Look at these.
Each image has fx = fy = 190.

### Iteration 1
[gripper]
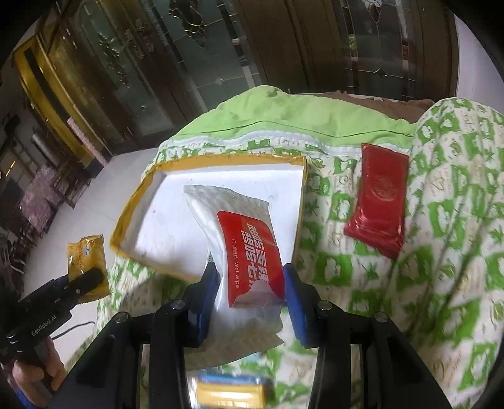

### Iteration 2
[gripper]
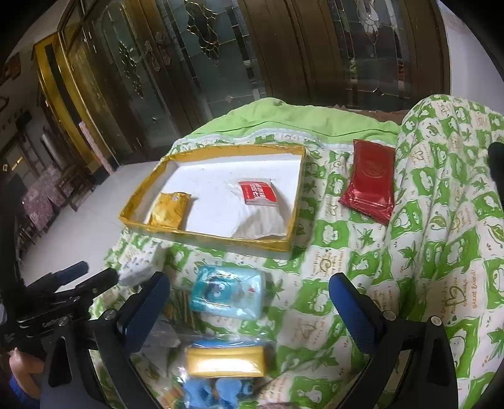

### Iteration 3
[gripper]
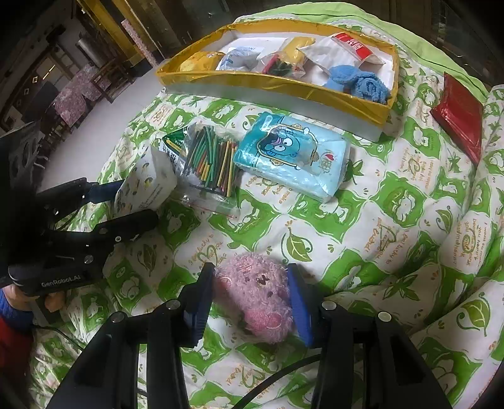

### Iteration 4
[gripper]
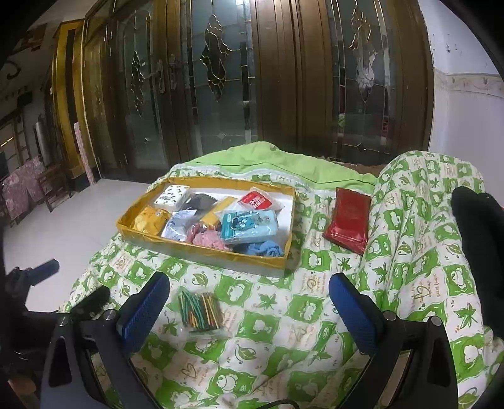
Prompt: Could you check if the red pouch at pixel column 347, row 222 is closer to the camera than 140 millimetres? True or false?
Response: False.

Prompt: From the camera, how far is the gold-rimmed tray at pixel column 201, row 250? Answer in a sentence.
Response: From where the picture was taken, the gold-rimmed tray at pixel column 201, row 250 is about 245 millimetres away.

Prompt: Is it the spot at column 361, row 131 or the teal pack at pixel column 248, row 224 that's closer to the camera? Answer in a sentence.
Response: Between the spot at column 361, row 131 and the teal pack at pixel column 248, row 224, the one closer to the camera is the teal pack at pixel column 248, row 224.

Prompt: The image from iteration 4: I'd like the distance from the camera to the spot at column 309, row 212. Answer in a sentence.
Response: From where the picture was taken, the spot at column 309, row 212 is about 359 millimetres away.

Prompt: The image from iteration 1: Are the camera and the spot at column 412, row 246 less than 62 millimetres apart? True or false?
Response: False.

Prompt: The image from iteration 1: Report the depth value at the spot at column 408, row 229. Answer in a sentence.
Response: The distance between the lens and the spot at column 408, row 229 is 164 millimetres.

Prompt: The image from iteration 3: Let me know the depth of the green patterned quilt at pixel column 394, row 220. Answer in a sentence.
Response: The z-distance from the camera to the green patterned quilt at pixel column 394, row 220 is 108 millimetres.

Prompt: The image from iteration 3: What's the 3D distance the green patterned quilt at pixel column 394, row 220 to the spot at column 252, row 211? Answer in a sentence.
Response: The spot at column 252, row 211 lies at a distance from the green patterned quilt at pixel column 394, row 220 of about 106 millimetres.

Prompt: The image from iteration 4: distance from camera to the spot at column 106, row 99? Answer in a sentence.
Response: The z-distance from the camera to the spot at column 106, row 99 is 1360 millimetres.

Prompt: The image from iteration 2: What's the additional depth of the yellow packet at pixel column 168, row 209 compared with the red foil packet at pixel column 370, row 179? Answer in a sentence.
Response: Taking the red foil packet at pixel column 370, row 179 as the reference, the yellow packet at pixel column 168, row 209 is farther away by 59 millimetres.

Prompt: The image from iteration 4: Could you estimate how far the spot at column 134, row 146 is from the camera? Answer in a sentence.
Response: The distance between the lens and the spot at column 134, row 146 is 1564 millimetres.

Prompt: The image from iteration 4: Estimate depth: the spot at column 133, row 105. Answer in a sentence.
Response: Measured from the camera, the spot at column 133, row 105 is 1286 millimetres away.

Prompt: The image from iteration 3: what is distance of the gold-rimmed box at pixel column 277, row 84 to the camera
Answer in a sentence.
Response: Measured from the camera, the gold-rimmed box at pixel column 277, row 84 is 131 millimetres away.

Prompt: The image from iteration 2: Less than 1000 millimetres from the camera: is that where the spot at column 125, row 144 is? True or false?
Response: False.

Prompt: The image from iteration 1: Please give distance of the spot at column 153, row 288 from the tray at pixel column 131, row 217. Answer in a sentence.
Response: A string stretched from the spot at column 153, row 288 to the tray at pixel column 131, row 217 would measure 146 millimetres.

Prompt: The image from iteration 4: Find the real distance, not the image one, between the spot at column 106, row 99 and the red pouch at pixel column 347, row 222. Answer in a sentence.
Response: The estimated distance from the red pouch at pixel column 347, row 222 to the spot at column 106, row 99 is 2370 millimetres.

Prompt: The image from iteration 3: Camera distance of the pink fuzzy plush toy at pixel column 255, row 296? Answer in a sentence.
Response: The distance from the camera to the pink fuzzy plush toy at pixel column 255, row 296 comes out to 99 millimetres.

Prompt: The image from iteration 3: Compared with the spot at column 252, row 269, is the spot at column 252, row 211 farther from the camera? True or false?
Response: True.

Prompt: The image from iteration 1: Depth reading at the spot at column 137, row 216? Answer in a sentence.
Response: From the lens, the spot at column 137, row 216 is about 323 millimetres away.

